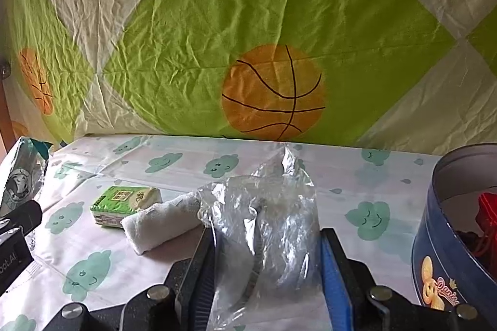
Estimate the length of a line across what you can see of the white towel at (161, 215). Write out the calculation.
True size ≈ 3.5 cm
Edges: (156, 203), (172, 238)
Size in the image = √((172 - 156)² + (238 - 203)²) = 38 px
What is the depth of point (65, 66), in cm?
46.9
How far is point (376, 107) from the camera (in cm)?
37.8
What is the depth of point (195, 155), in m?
0.442
